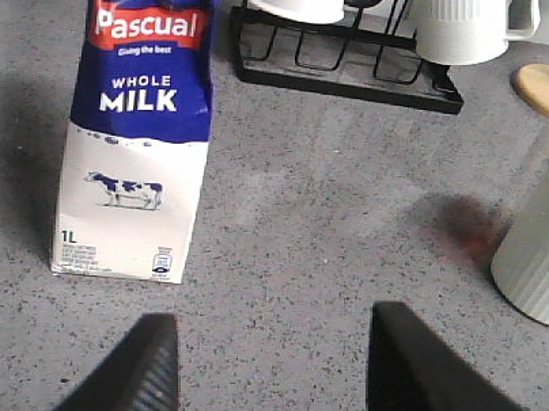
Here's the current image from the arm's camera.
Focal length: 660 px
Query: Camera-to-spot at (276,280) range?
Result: 16.5in
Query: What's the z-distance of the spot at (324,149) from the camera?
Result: 21.5in
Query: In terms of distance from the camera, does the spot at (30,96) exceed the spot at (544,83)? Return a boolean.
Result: false
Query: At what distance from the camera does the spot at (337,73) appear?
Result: 25.6in
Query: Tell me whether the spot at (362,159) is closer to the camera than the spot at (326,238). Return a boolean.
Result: false
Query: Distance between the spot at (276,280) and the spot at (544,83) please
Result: 18.4in
